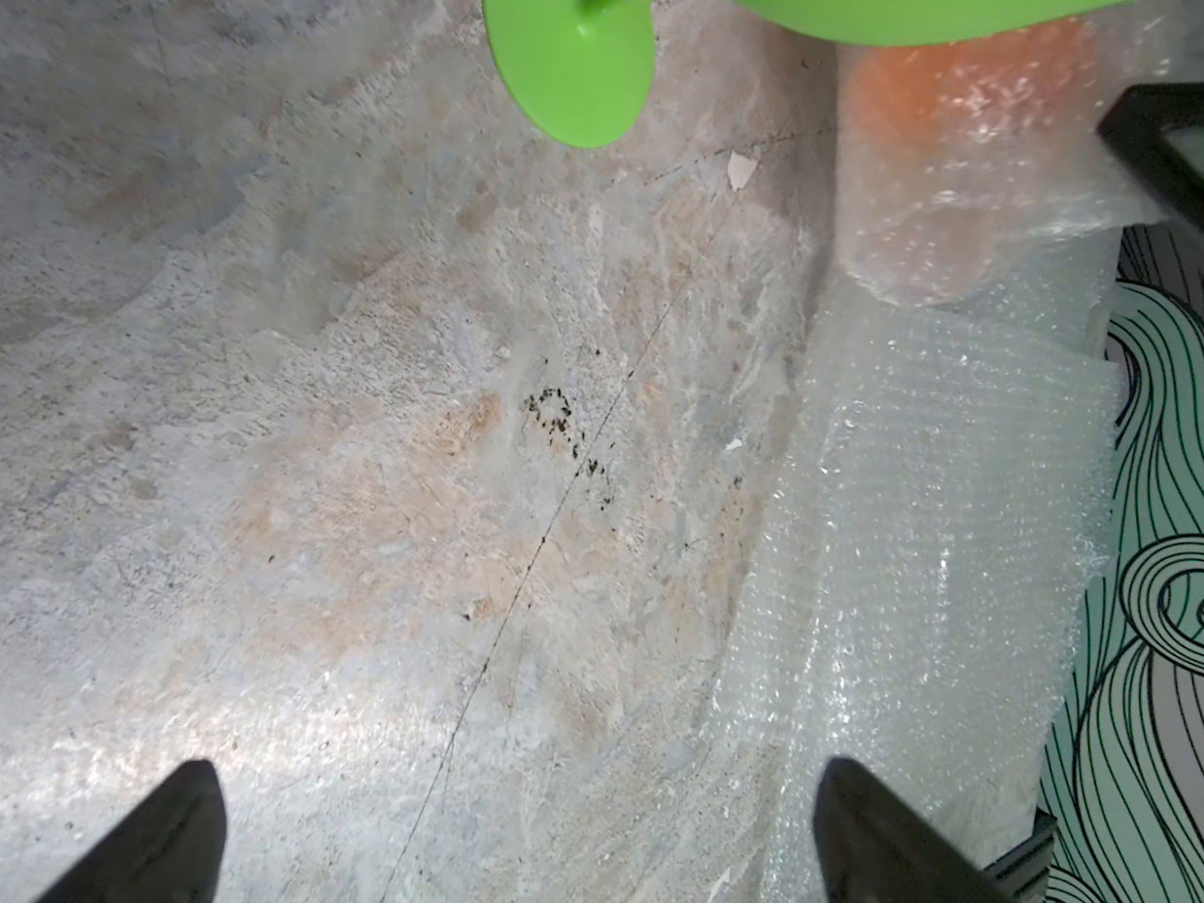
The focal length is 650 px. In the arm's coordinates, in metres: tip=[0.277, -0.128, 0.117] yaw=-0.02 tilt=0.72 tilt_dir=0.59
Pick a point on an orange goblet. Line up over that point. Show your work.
Orange goblet: pixel (948, 100)
Going straight down, the gripper lands at: (291, 576)
Offset right in the picture ≈ 0.219 m
Offset up in the picture ≈ 0.142 m
Picture right, in the arm's axes = (cos(yaw), sin(yaw)) = (cos(-0.02), sin(-0.02)) = (1.000, -0.020)
Picture up, in the arm's axes = (-sin(yaw), cos(yaw)) = (0.020, 1.000)
Move = offset right × picture right + offset up × picture up = 0.219 × (1.000, -0.020) + 0.142 × (0.020, 1.000) = (0.222, 0.138) m
Goal = tip + move = (0.277, -0.128) + (0.222, 0.138) = (0.499, 0.010) m
Length of the move = √(0.222² + 0.138²) = 0.261 m
Already lined up (within 0.02 m)? 0.261 ≥ 0.02, so no
